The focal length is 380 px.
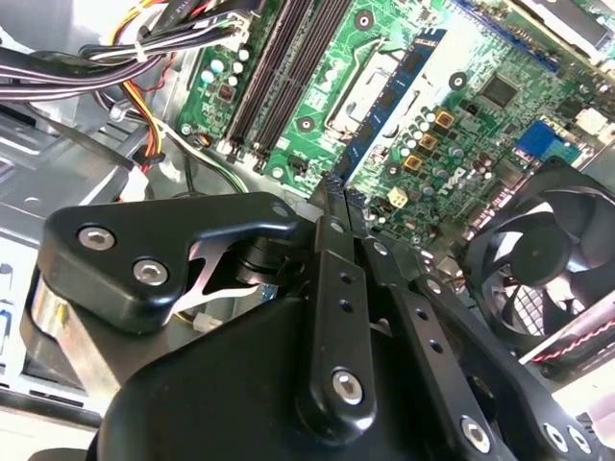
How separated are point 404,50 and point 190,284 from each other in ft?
0.698

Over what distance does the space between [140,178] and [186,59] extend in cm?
9.2

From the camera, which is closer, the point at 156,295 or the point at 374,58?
the point at 156,295

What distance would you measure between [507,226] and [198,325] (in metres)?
0.225

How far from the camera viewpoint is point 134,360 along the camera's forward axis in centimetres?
6.7

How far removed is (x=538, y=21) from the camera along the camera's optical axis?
0.169 m

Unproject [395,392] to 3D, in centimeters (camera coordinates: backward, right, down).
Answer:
(-7.6, 1.8, 3.3)

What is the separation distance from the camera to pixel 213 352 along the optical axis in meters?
0.066

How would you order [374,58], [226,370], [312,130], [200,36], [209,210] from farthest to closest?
1. [312,130]
2. [374,58]
3. [200,36]
4. [209,210]
5. [226,370]

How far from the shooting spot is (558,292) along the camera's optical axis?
7.81 inches

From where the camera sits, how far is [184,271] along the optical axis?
78 mm

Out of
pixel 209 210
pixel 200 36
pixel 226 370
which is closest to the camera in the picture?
pixel 226 370

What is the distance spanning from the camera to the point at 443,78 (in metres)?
0.251

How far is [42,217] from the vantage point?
0.523 feet

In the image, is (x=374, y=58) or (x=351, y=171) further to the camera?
(x=374, y=58)

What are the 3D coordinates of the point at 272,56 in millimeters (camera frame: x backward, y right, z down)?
(-237, -21, -108)

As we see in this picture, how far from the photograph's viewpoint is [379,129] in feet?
0.566

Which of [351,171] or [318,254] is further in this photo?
[351,171]

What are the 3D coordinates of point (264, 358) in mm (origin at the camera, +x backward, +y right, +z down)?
(-70, -8, 24)

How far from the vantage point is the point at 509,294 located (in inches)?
9.01

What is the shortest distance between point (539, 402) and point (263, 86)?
0.225 meters

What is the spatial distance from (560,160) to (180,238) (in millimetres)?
227
